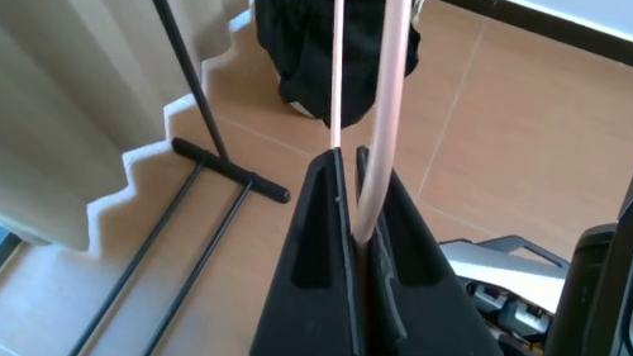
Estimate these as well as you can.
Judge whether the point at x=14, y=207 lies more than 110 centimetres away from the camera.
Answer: no
